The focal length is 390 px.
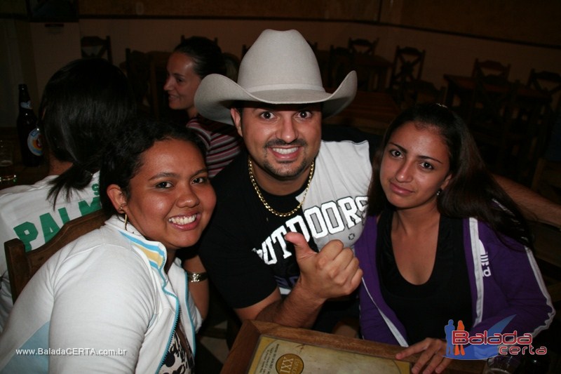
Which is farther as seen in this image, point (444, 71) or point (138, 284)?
point (444, 71)

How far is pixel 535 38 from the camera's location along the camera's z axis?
6.82 metres

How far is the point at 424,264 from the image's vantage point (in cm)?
172

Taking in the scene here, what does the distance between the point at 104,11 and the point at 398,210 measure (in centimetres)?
687

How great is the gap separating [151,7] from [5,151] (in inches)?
227

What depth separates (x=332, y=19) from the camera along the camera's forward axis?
29.6 feet

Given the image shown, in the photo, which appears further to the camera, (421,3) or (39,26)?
(421,3)

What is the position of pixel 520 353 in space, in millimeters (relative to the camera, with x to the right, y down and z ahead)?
(884, 612, 1425)

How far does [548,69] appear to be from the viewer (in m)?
6.77

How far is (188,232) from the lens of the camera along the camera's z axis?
1.38 metres

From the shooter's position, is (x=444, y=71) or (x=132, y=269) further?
(x=444, y=71)

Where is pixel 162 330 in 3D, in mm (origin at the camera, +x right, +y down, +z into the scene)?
(-381, 463, 1247)

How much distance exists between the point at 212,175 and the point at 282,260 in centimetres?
119

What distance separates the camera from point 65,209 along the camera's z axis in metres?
1.62

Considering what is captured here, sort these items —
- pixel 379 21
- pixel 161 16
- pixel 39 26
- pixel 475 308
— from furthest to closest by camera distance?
pixel 379 21 → pixel 161 16 → pixel 39 26 → pixel 475 308

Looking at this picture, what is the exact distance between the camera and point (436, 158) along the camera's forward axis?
1.62 meters

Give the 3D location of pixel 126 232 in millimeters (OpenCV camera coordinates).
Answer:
(-509, 151, 1280)

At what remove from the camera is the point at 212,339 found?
9.20ft

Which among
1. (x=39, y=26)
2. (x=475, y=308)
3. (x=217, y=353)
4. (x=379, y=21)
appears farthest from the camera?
(x=379, y=21)

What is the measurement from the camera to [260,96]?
171 cm

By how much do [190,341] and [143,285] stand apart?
0.49m

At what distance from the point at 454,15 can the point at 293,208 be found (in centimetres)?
767

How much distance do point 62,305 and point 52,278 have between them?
0.15 meters
